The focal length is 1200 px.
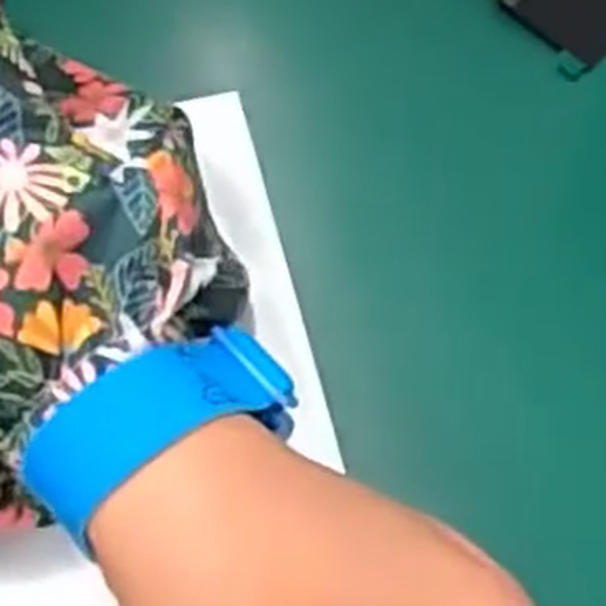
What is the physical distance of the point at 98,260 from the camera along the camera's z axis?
244 millimetres

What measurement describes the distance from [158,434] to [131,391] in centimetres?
1.0

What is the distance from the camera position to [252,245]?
0.318 metres

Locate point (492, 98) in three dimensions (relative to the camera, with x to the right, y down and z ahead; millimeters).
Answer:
(58, -62, 359)

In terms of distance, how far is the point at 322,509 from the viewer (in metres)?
0.235

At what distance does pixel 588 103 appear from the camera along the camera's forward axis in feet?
1.134

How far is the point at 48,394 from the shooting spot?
0.782 feet

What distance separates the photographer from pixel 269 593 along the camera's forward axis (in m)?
0.224

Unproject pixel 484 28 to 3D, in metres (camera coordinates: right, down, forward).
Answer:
(0.055, -0.083, 0.355)

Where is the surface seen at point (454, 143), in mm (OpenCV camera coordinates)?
(47, -49, 367)

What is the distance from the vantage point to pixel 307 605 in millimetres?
224

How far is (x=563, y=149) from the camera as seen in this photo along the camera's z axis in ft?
1.147

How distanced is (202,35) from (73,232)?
182 mm

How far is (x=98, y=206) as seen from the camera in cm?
24.4
